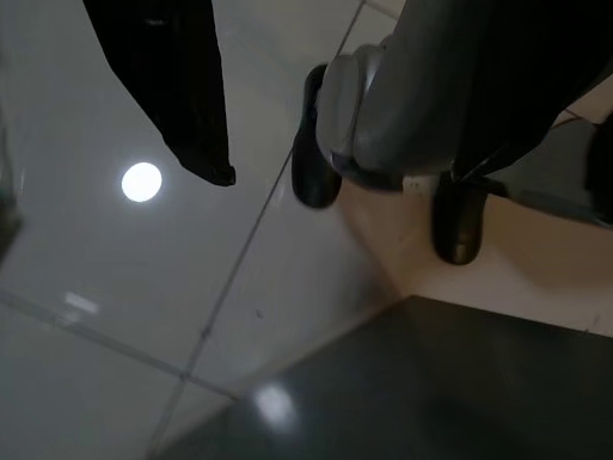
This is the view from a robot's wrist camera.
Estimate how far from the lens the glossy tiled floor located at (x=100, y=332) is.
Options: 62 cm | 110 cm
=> 62 cm
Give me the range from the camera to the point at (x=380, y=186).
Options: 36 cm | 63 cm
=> 36 cm
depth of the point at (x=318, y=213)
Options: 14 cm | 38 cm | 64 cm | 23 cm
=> 64 cm
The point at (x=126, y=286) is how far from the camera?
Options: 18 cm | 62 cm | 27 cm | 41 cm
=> 62 cm
